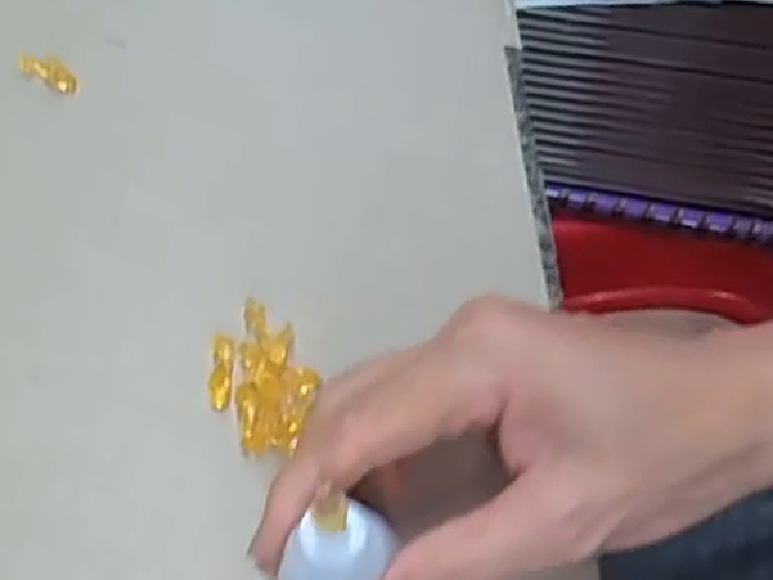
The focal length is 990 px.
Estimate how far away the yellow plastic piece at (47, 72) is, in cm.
36.5
